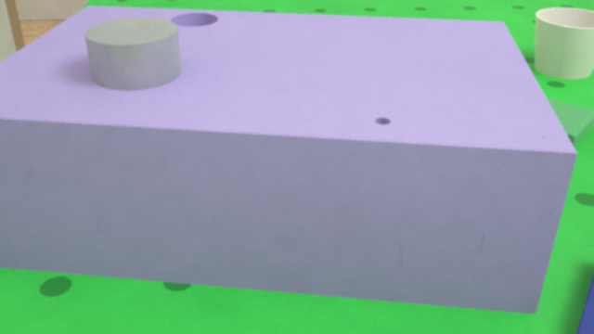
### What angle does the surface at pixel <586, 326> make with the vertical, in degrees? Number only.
89

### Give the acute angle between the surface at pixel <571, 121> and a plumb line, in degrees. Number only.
90

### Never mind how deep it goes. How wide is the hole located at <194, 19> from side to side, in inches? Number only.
0.9

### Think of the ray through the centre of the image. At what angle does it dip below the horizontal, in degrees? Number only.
30

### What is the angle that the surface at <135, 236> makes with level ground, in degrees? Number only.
90

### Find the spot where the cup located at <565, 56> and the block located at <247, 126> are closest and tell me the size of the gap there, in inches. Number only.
4.3

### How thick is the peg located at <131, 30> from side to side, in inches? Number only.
1.3

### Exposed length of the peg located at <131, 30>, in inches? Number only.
0.7

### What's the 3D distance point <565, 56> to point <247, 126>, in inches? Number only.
11.0

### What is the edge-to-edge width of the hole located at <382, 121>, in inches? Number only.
0.2

